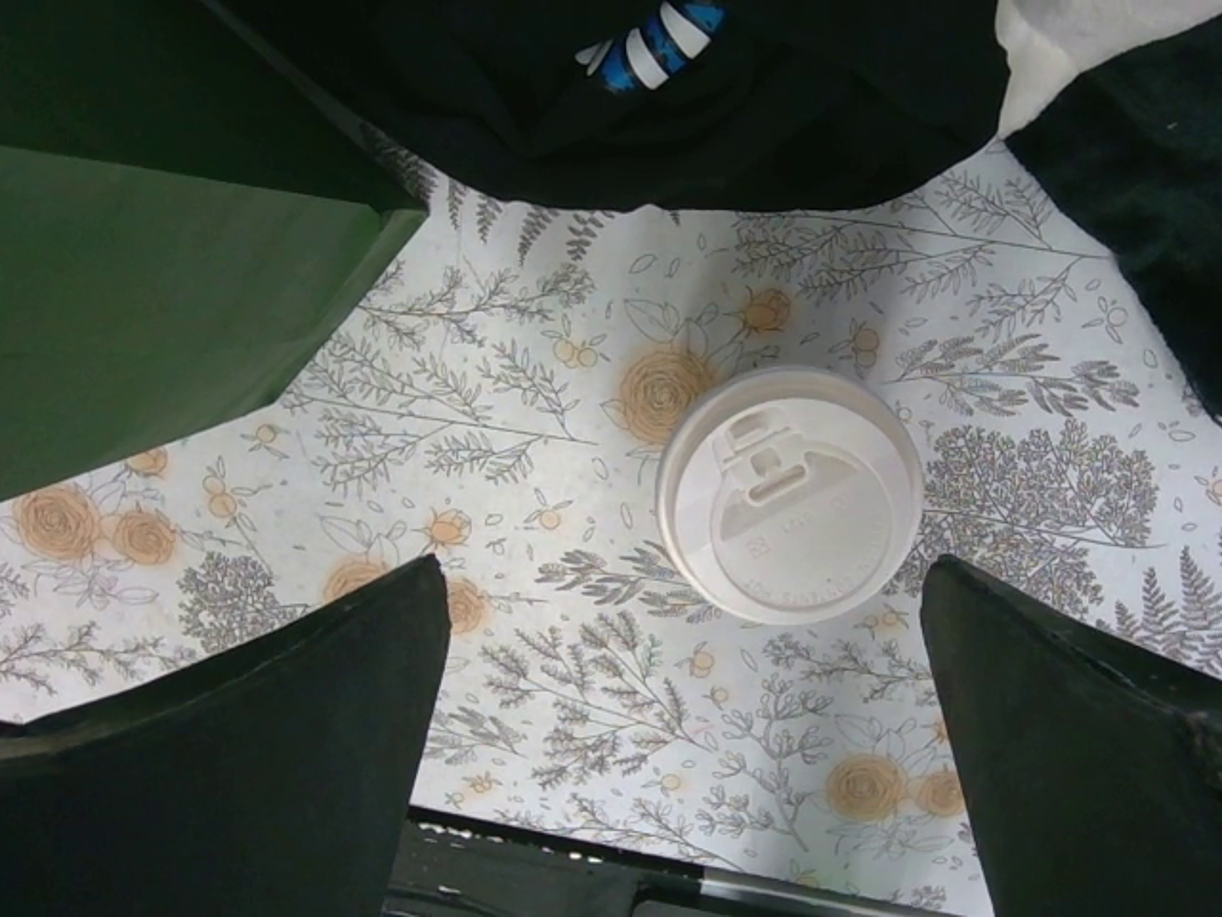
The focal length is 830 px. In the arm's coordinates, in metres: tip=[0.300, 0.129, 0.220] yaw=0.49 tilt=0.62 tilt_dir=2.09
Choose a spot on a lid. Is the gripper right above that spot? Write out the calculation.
Lid: at (789, 476)
Spot straight below the gripper: (694, 432)
Offset right in the image ≈ 0.030 m
Offset up in the image ≈ -0.014 m
Image right, in the arm's axes = (cos(yaw), sin(yaw)) = (cos(0.49), sin(0.49)) = (0.882, 0.471)
Image up, in the arm's axes = (-sin(yaw), cos(yaw)) = (-0.471, 0.882)
Move = offset right × image right + offset up × image up = 0.030 × (0.882, 0.471) + (-0.014) × (-0.471, 0.882) = (0.033, 0.002) m
Goal = tip + move = (0.300, 0.129) + (0.033, 0.002) = (0.333, 0.131) m
Length of the move = √(0.033² + 0.002²) = 0.033 m
Lined up (within 0.02 m)? 0.033 ≥ 0.02, so no
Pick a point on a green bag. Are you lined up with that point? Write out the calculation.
Green bag: at (136, 224)
Spot straight below the gripper: (694, 432)
Offset right in the image ≈ -0.116 m
Offset up in the image ≈ 0.062 m
Image right, in the arm's axes = (cos(yaw), sin(yaw)) = (cos(0.49), sin(0.49)) = (0.882, 0.471)
Image up, in the arm's axes = (-sin(yaw), cos(yaw)) = (-0.471, 0.882)
Move = offset right × image right + offset up × image up = -0.116 × (0.882, 0.471) + 0.062 × (-0.471, 0.882) = (-0.132, 0.000) m
Goal = tip + move = (0.300, 0.129) + (-0.132, 0.000) = (0.168, 0.129) m
Length of the move = √((-0.132)² + 0.000²) = 0.132 m
Lined up (within 0.02 m)? 0.132 ≥ 0.02, so no
